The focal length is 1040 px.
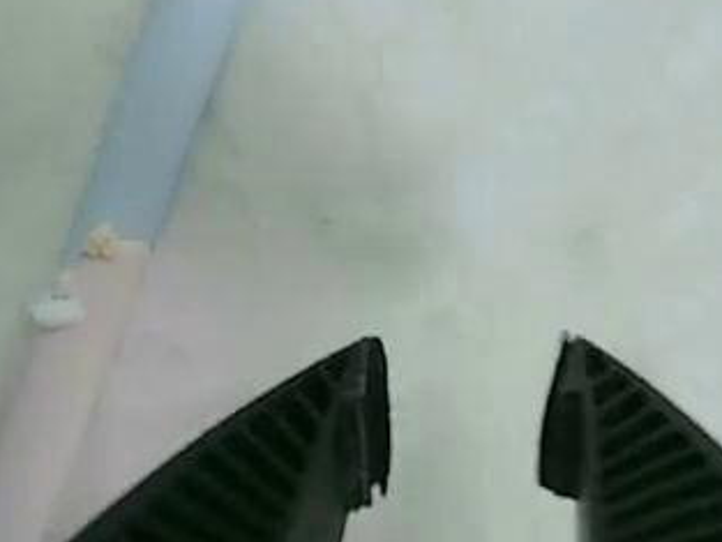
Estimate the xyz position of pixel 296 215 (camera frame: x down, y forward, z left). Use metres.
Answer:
(-0.009, 0.167, 0.010)

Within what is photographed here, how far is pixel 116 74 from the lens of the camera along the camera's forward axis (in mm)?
167

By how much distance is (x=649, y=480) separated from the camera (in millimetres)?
109

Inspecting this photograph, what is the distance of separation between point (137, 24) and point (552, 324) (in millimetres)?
80

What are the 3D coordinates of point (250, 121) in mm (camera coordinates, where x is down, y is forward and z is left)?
(-24, 164, 17)

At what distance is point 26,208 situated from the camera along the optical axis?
0.571 ft

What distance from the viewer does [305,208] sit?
16.6 centimetres

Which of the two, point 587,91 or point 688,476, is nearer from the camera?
point 688,476

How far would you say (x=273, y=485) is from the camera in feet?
0.36

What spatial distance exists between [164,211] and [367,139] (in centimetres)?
3.4

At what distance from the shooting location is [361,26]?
0.521 feet

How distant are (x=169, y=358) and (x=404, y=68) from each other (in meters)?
0.06

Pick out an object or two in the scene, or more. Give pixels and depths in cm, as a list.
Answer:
- pen (141, 148): 16.3 cm

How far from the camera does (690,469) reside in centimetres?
10.9

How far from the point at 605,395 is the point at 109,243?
0.08 m

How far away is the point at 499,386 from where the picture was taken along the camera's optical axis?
166mm

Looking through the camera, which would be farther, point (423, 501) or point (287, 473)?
point (423, 501)
